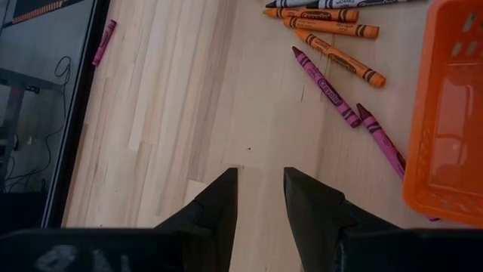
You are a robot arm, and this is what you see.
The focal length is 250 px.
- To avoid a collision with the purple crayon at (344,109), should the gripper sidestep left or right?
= left
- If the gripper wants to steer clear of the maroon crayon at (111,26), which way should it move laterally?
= right
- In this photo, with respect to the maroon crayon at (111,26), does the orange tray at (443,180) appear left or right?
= right
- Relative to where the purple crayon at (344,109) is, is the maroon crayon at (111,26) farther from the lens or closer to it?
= farther
